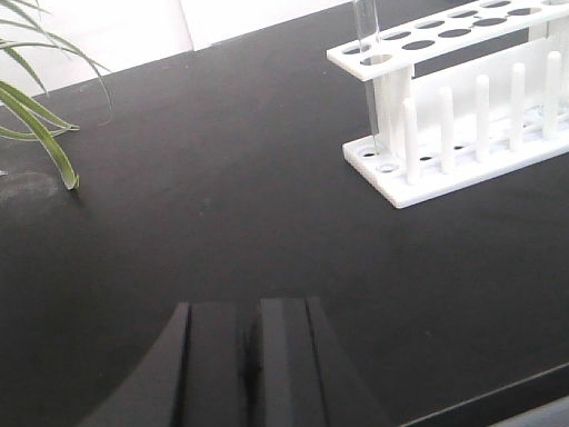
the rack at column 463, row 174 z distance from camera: 41.1 centimetres.
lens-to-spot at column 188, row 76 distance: 74.9 centimetres.
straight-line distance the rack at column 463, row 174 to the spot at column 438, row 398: 19.1 centimetres.
